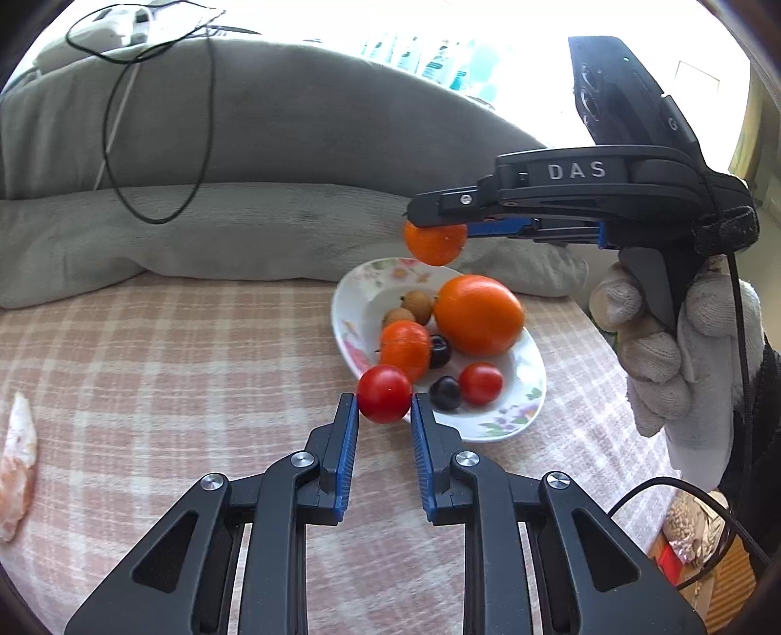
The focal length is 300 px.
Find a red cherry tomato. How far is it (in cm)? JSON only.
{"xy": [384, 393], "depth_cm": 11.2}
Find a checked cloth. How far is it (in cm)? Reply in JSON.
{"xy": [147, 371], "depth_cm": 14.7}
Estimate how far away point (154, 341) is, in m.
0.163
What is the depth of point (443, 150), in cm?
25.9
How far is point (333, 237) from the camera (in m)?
0.241
